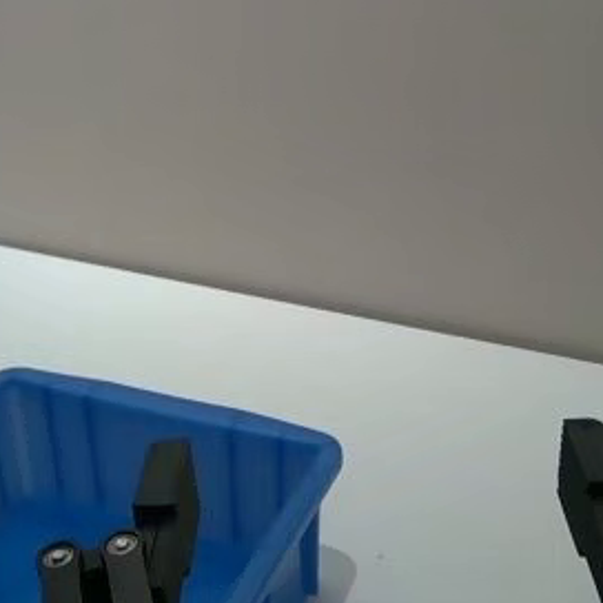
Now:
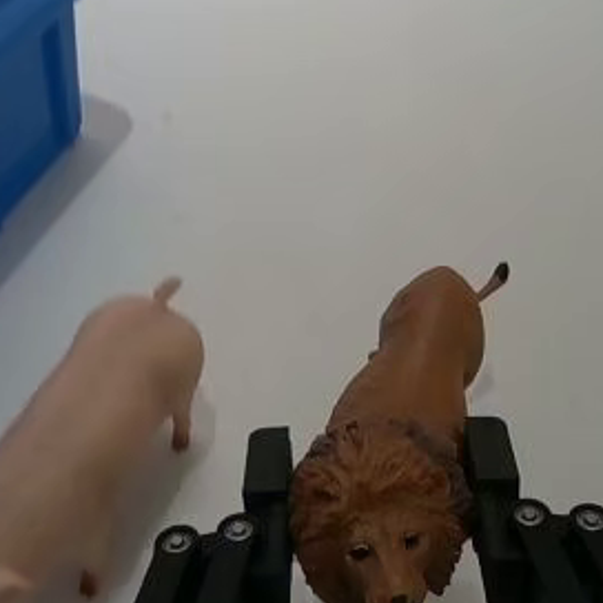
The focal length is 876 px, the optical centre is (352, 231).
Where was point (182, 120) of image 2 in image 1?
[394, 560]
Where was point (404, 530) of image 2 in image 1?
out of view
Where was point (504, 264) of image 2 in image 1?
out of view
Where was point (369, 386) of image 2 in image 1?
out of view
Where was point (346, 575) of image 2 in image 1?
out of view
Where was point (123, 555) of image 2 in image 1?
out of view
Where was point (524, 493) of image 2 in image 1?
out of view
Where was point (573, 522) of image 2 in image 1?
on the gripper
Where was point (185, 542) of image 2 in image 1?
on the gripper
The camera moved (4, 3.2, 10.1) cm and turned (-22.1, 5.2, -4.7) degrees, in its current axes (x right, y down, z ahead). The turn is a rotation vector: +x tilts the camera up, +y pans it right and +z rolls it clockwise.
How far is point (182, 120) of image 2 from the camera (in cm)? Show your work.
Match in image 1: (394, 560)
Lens distortion: small
Corrected for the turn = (394, 560) rotated by (22.1, -5.2, 4.7) degrees = (301, 207)
Disparity in x = 301 − 182 = 119 px
Pixels from centre = 301 − 352 = -51 px
Depth = (focal length × move right − pixels from centre × move ahead) / disparity = (876 × 4 − (-51) × 10.1) / 119 = (3504 − (-515.1)) / 119 = 4019.1 / 119 = 33.8 cm
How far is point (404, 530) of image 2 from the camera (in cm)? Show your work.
Match in image 1: out of view, so can't triangulate
Depth by eye ≈ 14.6 cm
